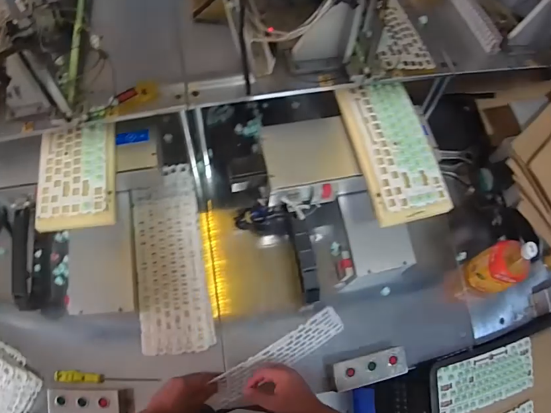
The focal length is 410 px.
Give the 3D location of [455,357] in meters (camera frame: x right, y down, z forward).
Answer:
(0.417, 0.338, 0.806)

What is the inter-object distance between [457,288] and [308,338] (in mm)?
397

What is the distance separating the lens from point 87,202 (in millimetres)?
641

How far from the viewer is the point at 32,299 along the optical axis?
74.5 centimetres

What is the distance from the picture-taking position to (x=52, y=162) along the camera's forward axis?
0.663 meters

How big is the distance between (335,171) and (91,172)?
1.452ft

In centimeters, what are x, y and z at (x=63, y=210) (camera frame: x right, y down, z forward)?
(-36.3, 1.2, 63.4)

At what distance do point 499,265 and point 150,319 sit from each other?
72.2 centimetres

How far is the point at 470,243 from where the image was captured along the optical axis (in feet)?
3.217

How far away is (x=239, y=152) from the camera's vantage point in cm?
94.8

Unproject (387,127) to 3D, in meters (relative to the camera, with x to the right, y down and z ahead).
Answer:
(0.217, -0.141, 0.741)

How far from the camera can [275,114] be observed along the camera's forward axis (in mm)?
999

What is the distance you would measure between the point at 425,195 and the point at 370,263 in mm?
173

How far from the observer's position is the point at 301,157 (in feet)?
2.440

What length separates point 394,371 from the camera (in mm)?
730

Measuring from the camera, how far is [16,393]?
2.091ft

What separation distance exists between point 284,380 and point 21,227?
0.590 m
